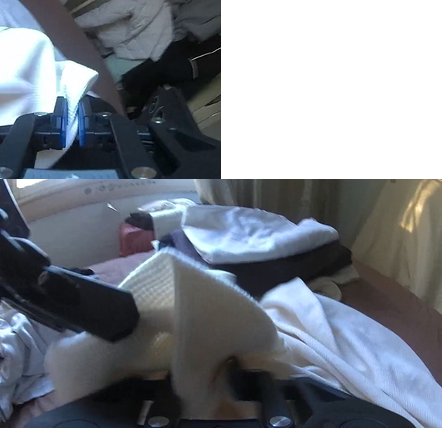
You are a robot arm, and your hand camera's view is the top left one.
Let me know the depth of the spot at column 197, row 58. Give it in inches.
62.4 inches.
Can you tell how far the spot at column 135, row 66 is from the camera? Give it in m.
I'd estimate 1.598 meters.
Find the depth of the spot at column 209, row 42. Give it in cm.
Close to 158.7 centimeters.
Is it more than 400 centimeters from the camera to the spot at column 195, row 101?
No.
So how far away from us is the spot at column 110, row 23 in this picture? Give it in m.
Somewhere near 1.417 meters.
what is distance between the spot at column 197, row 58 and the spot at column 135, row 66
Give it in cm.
Best guess: 43.7 centimeters.
